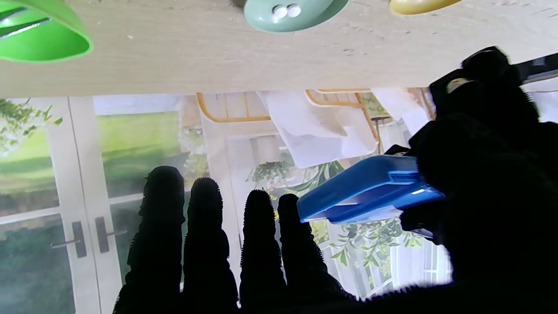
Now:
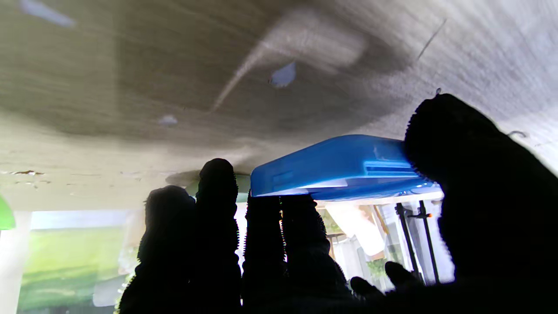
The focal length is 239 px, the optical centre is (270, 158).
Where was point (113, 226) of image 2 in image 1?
[167, 112]
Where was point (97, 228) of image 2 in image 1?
[153, 113]
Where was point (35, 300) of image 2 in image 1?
[118, 173]
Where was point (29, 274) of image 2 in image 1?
[107, 153]
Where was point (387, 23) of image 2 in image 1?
out of view
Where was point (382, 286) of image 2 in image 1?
hidden
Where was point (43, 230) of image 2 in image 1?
[107, 115]
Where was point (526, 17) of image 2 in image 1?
out of view
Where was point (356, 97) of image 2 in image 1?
out of view
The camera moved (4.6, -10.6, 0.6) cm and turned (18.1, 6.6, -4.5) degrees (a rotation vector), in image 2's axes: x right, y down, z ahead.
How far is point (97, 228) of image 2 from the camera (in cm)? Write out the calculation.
In image 1: (153, 113)
Lens distortion: small
Corrected for the turn = (153, 113) rotated by (-18.1, -6.6, 4.5) degrees = (120, 178)
Disparity in y = 178 - 228 = -50 px
Pixels from centre = 178 - 158 = 20 px
Depth = (focal length · move down - pixels from centre · move ahead) / disparity = (239 · (-10.6) - 20 · 0.6) / (-50) = (-2533.4 - 12) / (-50) = -2545.4 / (-50) = 50.9 cm
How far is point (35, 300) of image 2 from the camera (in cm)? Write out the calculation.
In image 1: (118, 173)
Lens distortion: too large to triangulate
Estimated depth ≈ 41.9 cm
